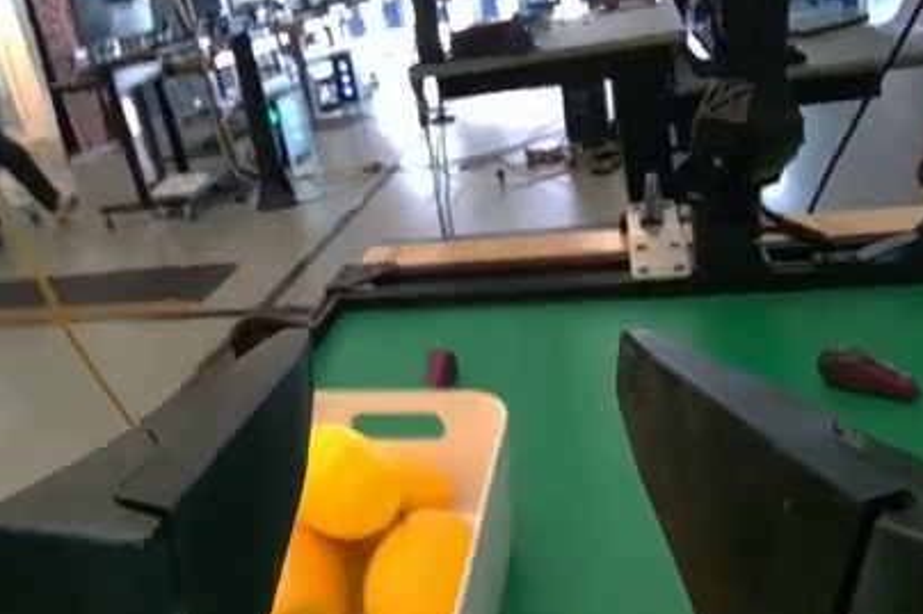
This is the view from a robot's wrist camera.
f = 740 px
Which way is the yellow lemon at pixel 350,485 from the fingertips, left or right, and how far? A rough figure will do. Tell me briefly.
Roughly 4 centimeters left.
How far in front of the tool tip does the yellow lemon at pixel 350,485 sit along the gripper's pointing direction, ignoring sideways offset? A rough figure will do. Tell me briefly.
Something like 19 centimeters.
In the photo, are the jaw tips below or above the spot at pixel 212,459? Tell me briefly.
The jaw tips appear above the spot at pixel 212,459 in the photo.
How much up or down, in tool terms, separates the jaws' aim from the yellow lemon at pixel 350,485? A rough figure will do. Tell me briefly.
Roughly 17 centimeters down.
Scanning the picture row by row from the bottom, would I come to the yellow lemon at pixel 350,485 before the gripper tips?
Yes.
